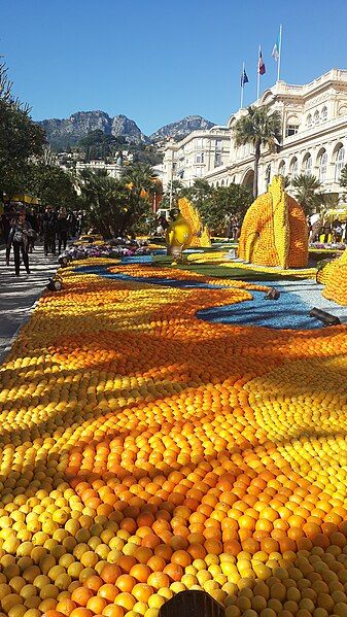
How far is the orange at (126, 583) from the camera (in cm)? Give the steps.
Endpoints: (129, 575), (120, 591)
Actual size ≈ 9.0 cm
Size in pixels = √((129 - 120)² + (591 - 575)²) = 18 px
Focal length ≈ 540 px
Distance = focal length · actual size / size in pixels = 540 · 9.0 / 18 = 270.0 cm
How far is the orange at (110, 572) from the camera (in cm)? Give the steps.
Endpoints: (100, 573), (121, 573)
Actual size ≈ 10.6 cm
Size in pixels = 121 - 100 = 21 px
Distance = focal length · actual size / size in pixels = 540 · 10.6 / 21 = 272.6 cm
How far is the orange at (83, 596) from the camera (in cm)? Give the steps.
Endpoints: (89, 588), (76, 605)
Actual size ≈ 10.0 cm
Size in pixels = √((89 - 76)² + (605 - 588)²) = 21 px
Distance = focal length · actual size / size in pixels = 540 · 10.0 / 21 = 257.1 cm
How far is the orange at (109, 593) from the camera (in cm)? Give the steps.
Endpoints: (99, 588), (115, 598)
Actual size ≈ 9.0 cm
Size in pixels = √((115 - 99)² + (598 - 588)²) = 19 px
Distance = focal length · actual size / size in pixels = 540 · 9.0 / 19 = 255.8 cm
